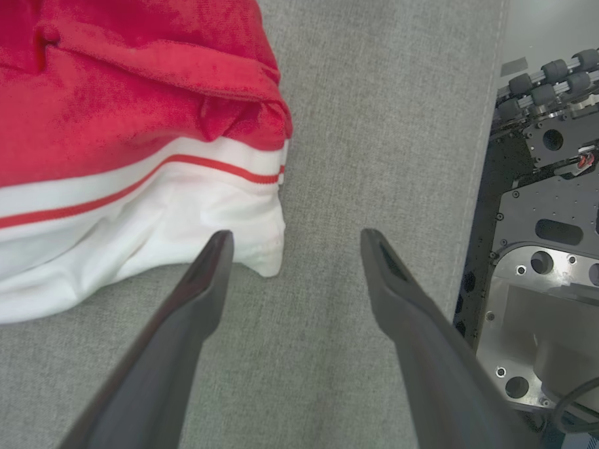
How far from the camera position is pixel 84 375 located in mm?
131

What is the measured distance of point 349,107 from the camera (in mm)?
156

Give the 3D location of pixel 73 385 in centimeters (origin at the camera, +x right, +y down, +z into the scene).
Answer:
(-9.6, 6.9, 13.0)

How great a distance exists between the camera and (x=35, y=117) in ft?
0.313

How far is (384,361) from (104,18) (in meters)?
0.185

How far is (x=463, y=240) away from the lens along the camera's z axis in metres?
0.170

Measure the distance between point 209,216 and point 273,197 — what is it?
0.029m

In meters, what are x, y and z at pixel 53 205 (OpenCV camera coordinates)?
(-0.083, -0.006, 0.102)

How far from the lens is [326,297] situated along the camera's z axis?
153 mm

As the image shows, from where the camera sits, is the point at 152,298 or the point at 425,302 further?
the point at 152,298

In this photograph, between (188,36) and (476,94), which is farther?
(476,94)

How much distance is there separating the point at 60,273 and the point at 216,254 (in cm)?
7.2

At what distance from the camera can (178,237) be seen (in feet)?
0.418

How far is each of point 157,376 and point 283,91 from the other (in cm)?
13.0

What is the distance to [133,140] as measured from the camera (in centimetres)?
10.6

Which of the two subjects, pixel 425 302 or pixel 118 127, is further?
pixel 118 127

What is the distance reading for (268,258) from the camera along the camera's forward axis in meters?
0.143

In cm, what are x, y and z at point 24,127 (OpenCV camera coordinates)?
(-8.8, -3.1, 9.4)

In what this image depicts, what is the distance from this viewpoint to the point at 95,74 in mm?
102

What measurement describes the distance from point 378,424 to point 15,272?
0.173m

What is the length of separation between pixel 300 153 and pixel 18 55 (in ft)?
0.367

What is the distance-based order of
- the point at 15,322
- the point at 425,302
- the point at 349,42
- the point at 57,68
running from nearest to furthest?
the point at 425,302 < the point at 57,68 < the point at 15,322 < the point at 349,42

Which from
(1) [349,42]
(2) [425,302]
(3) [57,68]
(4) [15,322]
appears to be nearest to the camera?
(2) [425,302]
